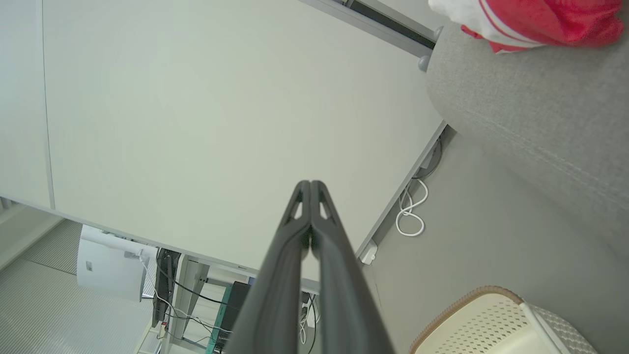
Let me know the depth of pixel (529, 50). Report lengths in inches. 7.9 in
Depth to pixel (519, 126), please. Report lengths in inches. 8.3 in
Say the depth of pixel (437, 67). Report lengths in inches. 14.4 in
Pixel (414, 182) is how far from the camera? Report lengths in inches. 35.1 in
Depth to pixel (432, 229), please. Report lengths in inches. 29.0 in
